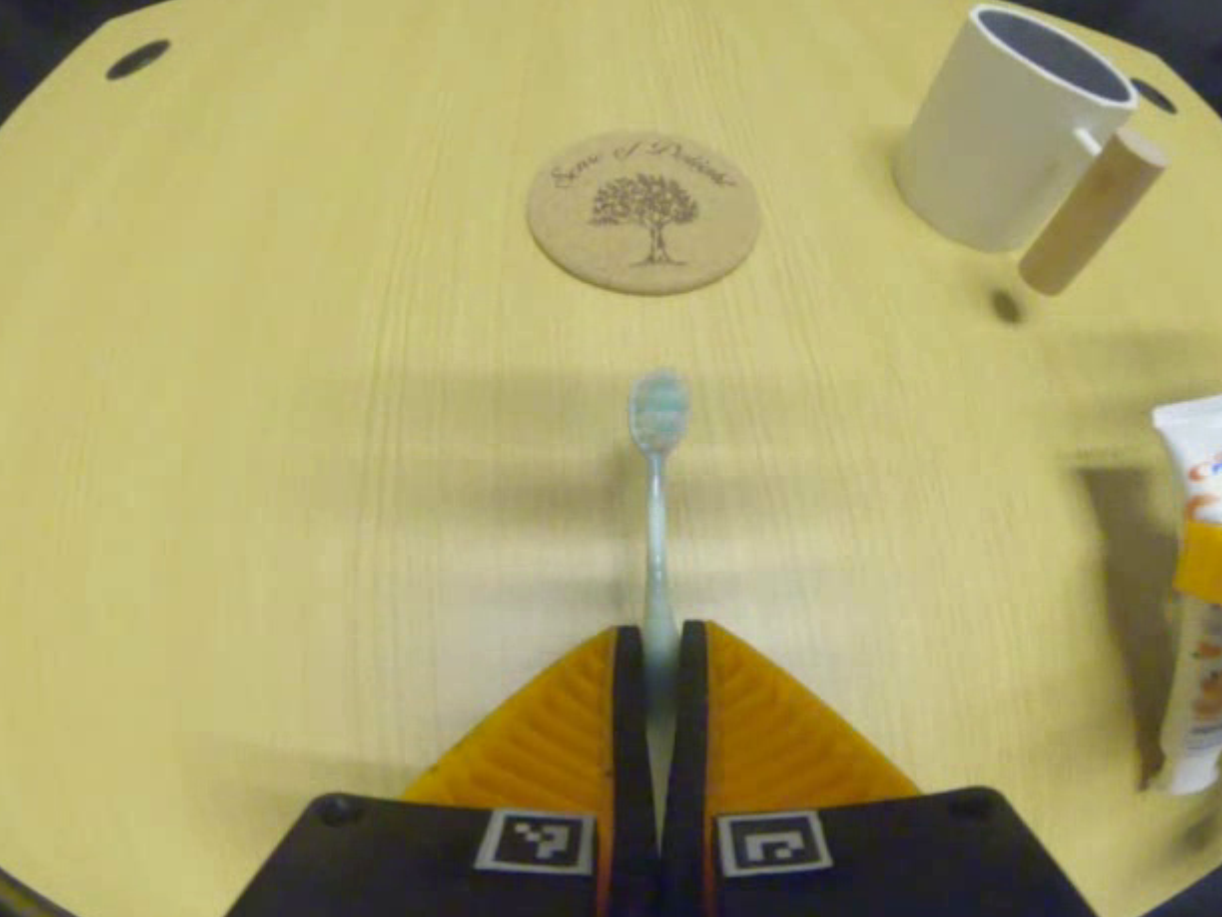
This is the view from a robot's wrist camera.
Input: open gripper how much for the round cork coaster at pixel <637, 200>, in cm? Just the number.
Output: 9.3
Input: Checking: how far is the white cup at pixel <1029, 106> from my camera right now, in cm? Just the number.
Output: 18.7
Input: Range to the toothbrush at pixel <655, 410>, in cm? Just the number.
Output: 17.6
